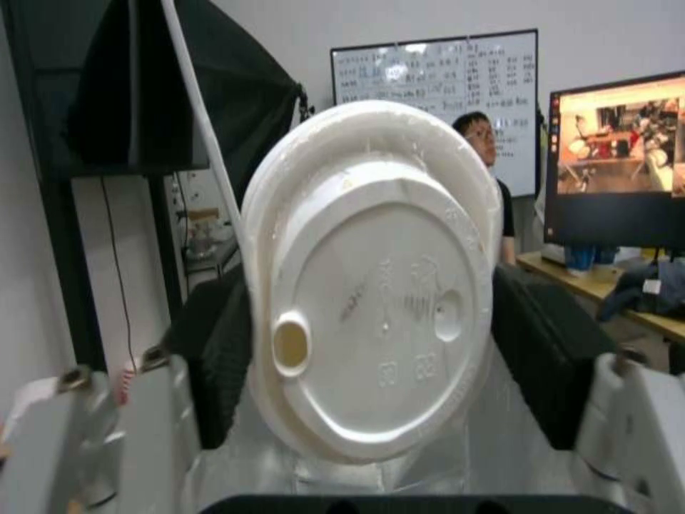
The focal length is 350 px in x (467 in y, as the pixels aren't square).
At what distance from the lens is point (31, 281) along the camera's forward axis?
0.751 meters

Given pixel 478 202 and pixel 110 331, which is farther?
pixel 110 331

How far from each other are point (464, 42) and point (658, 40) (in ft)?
4.750

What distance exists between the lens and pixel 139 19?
941 mm

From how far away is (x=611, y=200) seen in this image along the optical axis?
1.015 metres

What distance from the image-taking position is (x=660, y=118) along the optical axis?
945 millimetres

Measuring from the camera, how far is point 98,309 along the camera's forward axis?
2.937 feet

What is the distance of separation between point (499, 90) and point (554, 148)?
1.649 meters

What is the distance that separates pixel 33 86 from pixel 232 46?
0.607 m

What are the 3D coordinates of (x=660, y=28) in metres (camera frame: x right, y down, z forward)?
(2.303, -1.253, 2.503)

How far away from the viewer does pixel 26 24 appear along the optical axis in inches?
23.93

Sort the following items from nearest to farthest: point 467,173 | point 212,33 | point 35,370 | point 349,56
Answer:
point 467,173 → point 35,370 → point 212,33 → point 349,56

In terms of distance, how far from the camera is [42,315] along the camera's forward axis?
2.533 feet

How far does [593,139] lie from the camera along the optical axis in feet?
3.364

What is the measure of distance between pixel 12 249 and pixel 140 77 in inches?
17.18

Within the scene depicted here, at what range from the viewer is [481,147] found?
1660 millimetres

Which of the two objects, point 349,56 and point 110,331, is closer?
point 110,331

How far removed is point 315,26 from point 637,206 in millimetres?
2087

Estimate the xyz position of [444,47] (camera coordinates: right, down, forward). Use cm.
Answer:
(71.0, -112.0, 243.5)

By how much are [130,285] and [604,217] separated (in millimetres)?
1456

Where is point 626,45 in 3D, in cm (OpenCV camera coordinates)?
(207.8, -117.4, 251.6)

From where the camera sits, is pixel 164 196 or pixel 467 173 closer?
pixel 467 173

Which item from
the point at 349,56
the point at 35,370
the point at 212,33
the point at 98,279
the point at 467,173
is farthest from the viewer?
the point at 349,56
